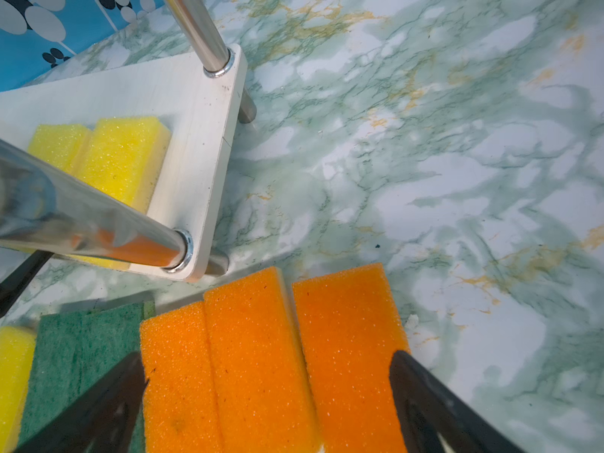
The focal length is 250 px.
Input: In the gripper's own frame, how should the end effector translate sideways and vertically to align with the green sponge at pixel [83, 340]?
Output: 0.176 m to the left, then 0.123 m down
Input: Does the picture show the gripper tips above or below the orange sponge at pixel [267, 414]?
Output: above
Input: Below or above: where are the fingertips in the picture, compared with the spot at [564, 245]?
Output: below
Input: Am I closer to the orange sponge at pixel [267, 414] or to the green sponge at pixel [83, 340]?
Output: the orange sponge
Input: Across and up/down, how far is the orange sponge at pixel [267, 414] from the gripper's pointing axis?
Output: 0.002 m to the right, then 0.102 m down
